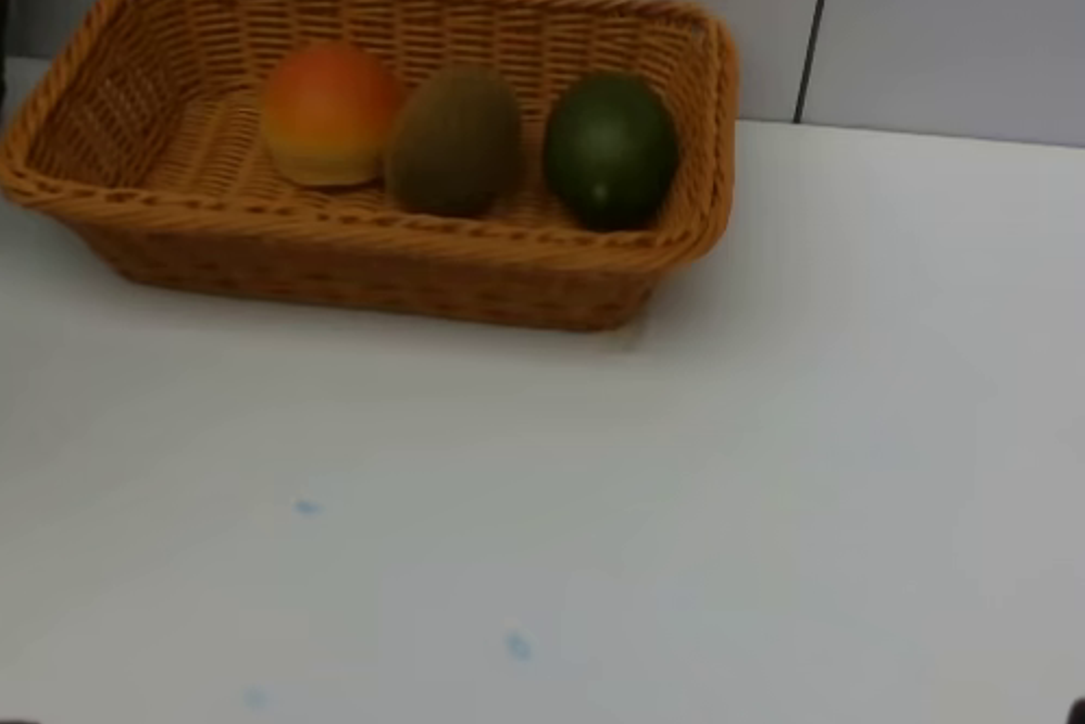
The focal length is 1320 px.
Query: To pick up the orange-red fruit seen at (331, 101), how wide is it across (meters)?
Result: Around 0.060 m, I'd say.
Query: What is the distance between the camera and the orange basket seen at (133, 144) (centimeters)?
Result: 62.6 cm from the camera.
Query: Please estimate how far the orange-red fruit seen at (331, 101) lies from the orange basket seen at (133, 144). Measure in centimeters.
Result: Just about 10.0 cm.
